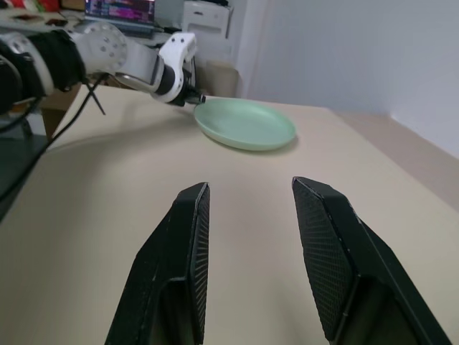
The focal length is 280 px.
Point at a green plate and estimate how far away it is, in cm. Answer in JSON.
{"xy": [273, 129], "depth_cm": 57.8}
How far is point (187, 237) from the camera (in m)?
0.065
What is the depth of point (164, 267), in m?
0.060
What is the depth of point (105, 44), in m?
0.349
